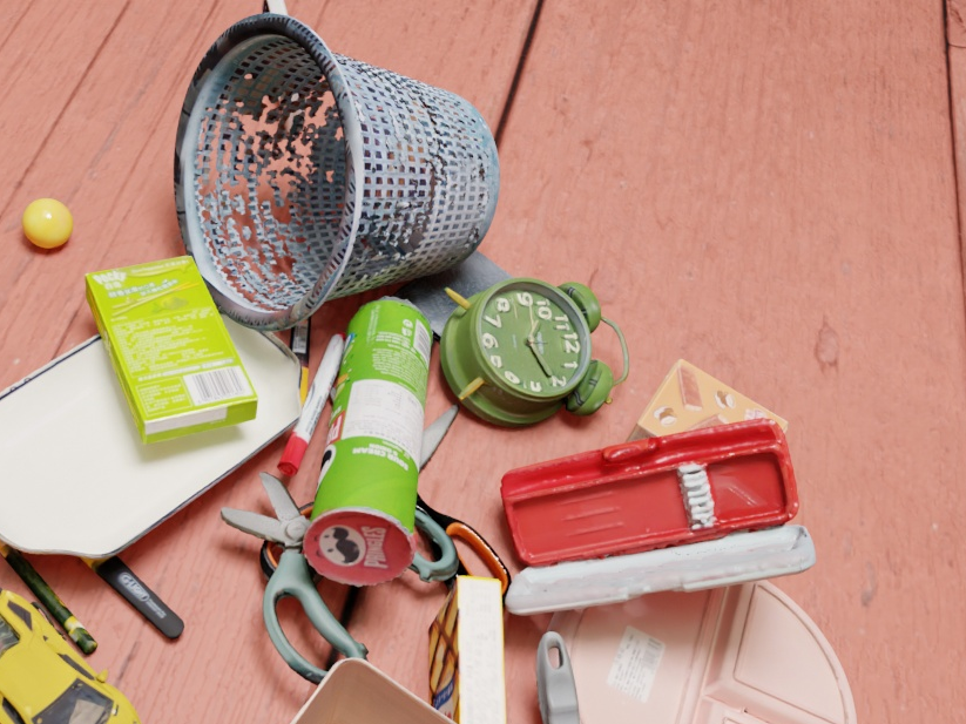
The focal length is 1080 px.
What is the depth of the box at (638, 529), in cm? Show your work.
Opposite edges: (512, 541), (797, 493)
True span parallel to the image plane ≈ 19.5 cm
Span in pixels = √((797 − 512)² + (541 − 493)²) = 289 px
Distance = focal length × true span / span in pixels = 1080 × 19.5 / 289 = 72.9 cm
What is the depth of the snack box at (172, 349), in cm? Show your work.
Opposite edges: (140, 263), (204, 431)
True span parallel to the image plane ≈ 13.3 cm
Span in pixels = √((204 − 140)² + (431 − 263)²) = 180 px
Distance = focal length × true span / span in pixels = 1080 × 13.3 / 180 = 79.8 cm
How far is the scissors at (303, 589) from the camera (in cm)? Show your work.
Opposite edges: (275, 649), (424, 511)
True span parallel to the image plane ≈ 13.7 cm
Span in pixels = √((424 − 275)² + (649 − 511)²) = 203 px
Distance = focal length × true span / span in pixels = 1080 × 13.7 / 203 = 72.9 cm
